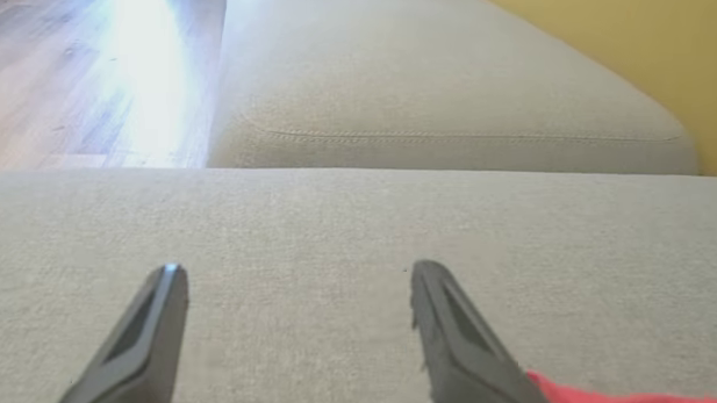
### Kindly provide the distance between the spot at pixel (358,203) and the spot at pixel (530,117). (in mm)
345

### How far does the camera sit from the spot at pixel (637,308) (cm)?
30.2

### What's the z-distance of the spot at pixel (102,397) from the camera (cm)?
6.9

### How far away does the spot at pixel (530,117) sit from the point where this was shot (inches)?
26.0

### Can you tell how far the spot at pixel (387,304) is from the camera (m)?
0.287

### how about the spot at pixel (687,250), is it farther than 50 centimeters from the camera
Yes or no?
No

